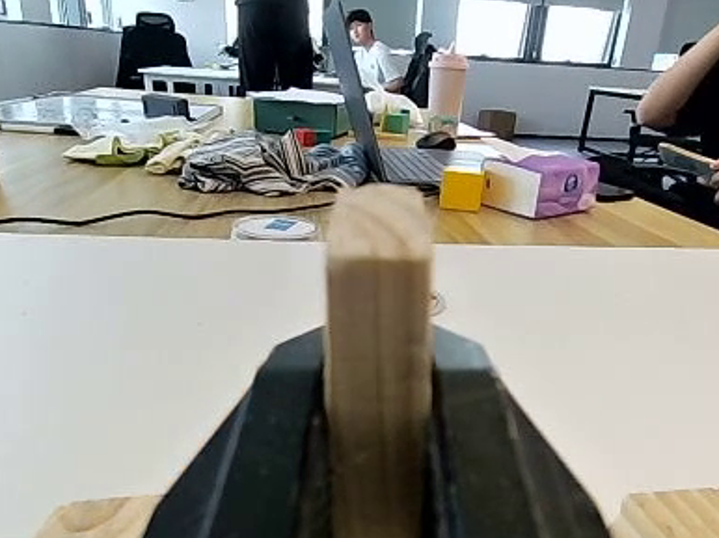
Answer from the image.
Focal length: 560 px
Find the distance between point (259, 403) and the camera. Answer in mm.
About 69 mm

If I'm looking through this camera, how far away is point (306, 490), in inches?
About 2.3 in

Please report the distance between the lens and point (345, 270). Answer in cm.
About 6.3 cm

